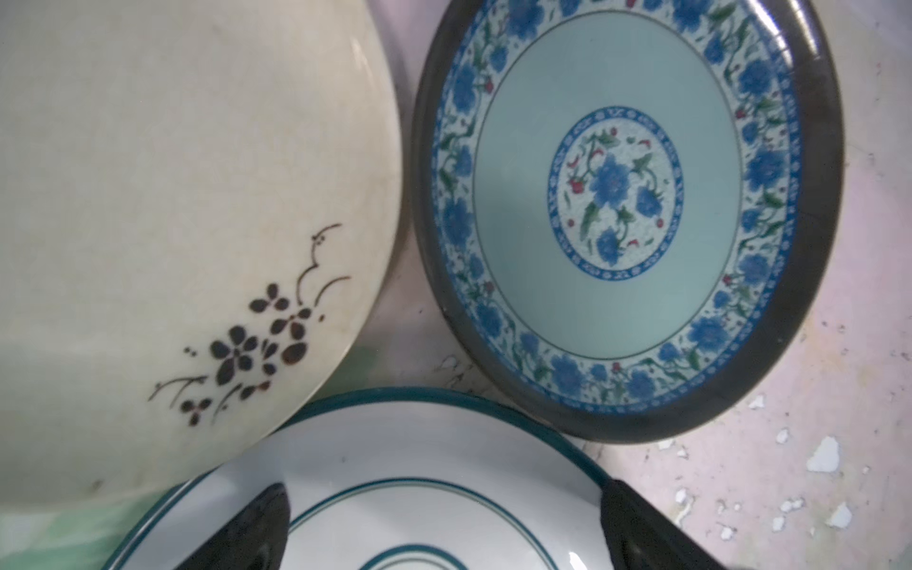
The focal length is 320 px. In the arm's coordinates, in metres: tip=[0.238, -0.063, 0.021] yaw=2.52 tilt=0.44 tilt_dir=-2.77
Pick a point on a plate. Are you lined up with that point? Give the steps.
Plate: at (625, 171)
Going straight down, the gripper lands at: (442, 475)
Offset right in the image ≈ 0.068 m
Offset up in the image ≈ 0.092 m
Image right, in the arm's axes = (cos(yaw), sin(yaw)) = (cos(2.52), sin(2.52)) = (-0.813, 0.582)
Image up, in the arm's axes = (-sin(yaw), cos(yaw)) = (-0.582, -0.813)
Move = offset right × image right + offset up × image up = 0.068 × (-0.813, 0.582) + 0.092 × (-0.582, -0.813) = (-0.109, -0.035) m
New position = tip + move = (0.238, -0.063) + (-0.109, -0.035) = (0.129, -0.098) m
Length of the move = √((-0.109)² + (-0.035)²) = 0.114 m
Lined up (within 0.02 m)? 0.114 ≥ 0.02, so no
